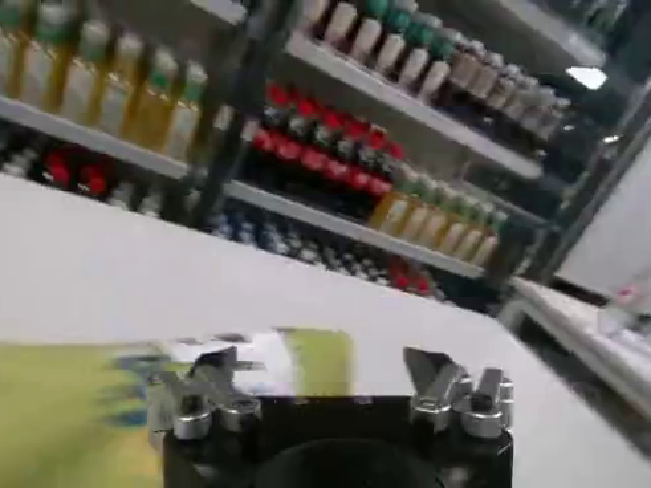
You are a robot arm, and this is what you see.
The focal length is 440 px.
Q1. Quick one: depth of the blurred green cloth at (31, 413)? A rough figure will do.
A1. 235 millimeters.

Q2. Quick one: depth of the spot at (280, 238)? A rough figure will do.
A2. 1266 millimeters.

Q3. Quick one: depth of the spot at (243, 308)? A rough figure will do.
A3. 446 millimeters.

